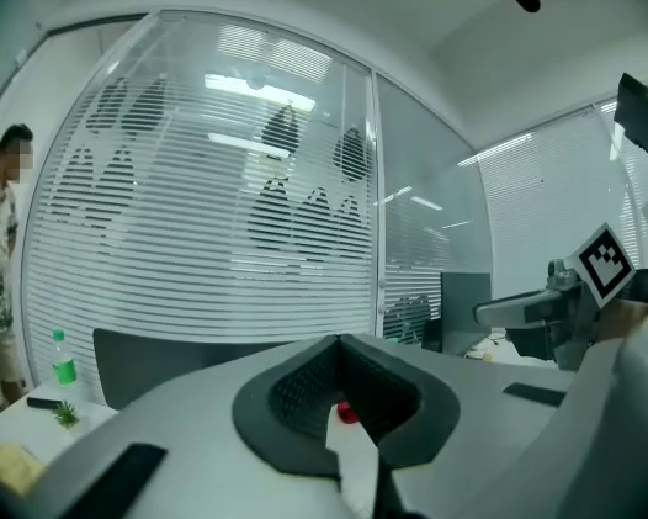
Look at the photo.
Give me the depth of the spot at column 384, row 95.
76.1 centimeters

How far off is the spot at column 233, row 118 from whoever took this picture?
49.0 centimeters

Which is closer to where the photo was taken from, the spot at column 447, row 211 or the spot at column 370, row 268?
The spot at column 370, row 268

What's the depth of the spot at column 388, row 227 in this frame?
71.4 centimeters

Can you tell if the spot at column 431, row 100 is more than 70 centimeters away from the camera? (Y/N)
Y

